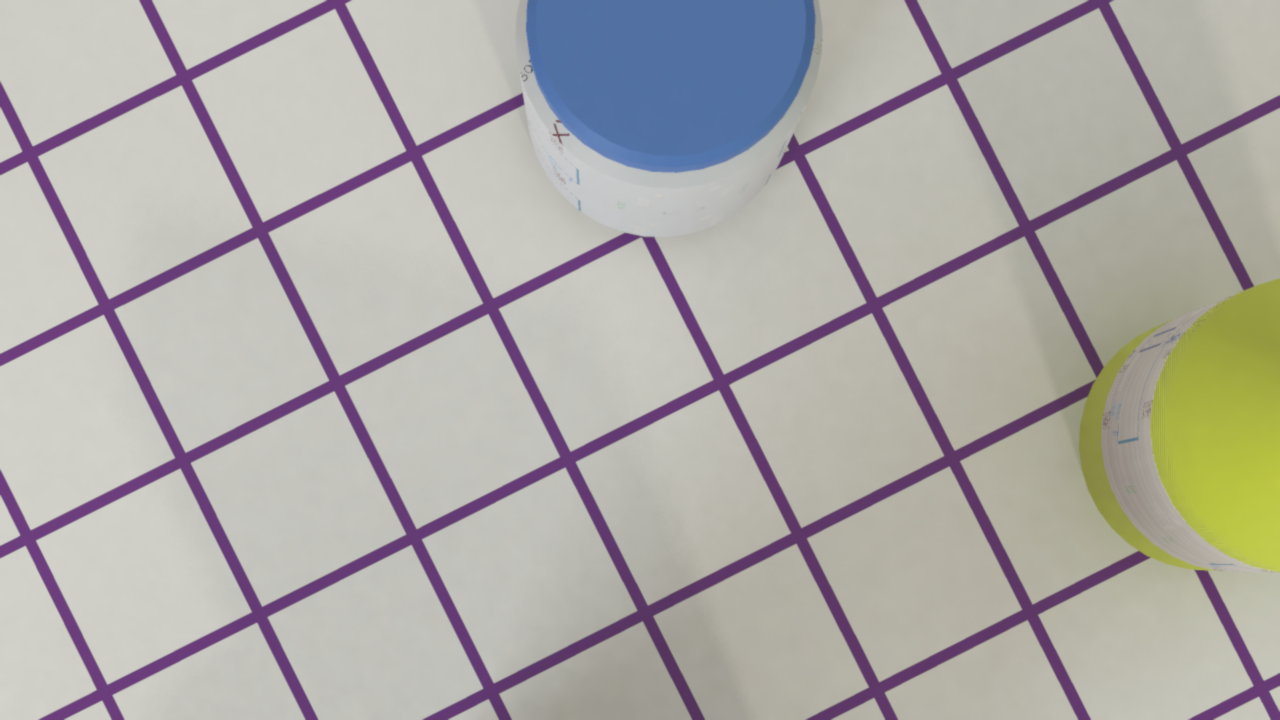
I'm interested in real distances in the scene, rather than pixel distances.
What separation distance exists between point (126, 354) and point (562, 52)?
0.185 metres

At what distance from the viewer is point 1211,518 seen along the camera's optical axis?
2.446 feet

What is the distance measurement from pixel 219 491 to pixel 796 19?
214 millimetres

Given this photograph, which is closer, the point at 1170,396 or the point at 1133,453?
the point at 1170,396

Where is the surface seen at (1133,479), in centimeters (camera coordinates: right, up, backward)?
(10.6, -2.6, -80.8)

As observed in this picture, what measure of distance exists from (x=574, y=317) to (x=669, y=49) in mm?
152

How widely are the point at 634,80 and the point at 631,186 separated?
3.2cm

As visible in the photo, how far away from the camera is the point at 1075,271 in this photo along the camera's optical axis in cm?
88.9

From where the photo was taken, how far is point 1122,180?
2.922 feet

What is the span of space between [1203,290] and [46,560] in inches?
11.03

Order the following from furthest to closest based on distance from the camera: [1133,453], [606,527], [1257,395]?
[606,527] → [1133,453] → [1257,395]

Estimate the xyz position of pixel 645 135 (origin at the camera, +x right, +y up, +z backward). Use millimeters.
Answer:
(1, 45, -745)

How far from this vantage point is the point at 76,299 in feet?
2.908

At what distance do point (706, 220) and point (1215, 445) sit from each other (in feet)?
0.548

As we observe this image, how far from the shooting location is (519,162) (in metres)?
0.889

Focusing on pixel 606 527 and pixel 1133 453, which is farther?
pixel 606 527

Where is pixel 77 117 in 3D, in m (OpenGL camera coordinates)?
(-0.133, 0.057, -0.888)

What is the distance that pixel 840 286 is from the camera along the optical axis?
0.888 metres

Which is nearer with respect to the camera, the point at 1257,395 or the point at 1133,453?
the point at 1257,395

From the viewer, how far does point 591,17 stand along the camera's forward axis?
2.448ft

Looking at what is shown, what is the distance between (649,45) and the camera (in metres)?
0.746

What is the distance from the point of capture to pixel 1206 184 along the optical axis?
89.1 centimetres

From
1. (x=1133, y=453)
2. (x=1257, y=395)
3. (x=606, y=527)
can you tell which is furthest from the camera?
(x=606, y=527)
